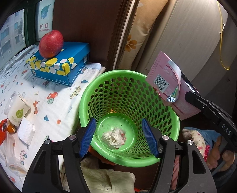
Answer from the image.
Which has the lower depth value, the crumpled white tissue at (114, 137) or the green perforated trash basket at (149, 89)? The green perforated trash basket
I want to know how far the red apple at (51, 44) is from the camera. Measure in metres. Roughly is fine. 0.17 metres
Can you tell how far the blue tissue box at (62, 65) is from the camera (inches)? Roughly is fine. 7 inches
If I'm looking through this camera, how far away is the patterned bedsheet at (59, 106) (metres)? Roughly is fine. 0.21 metres
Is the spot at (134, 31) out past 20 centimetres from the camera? Yep
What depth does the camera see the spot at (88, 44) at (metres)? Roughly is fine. 0.28 metres
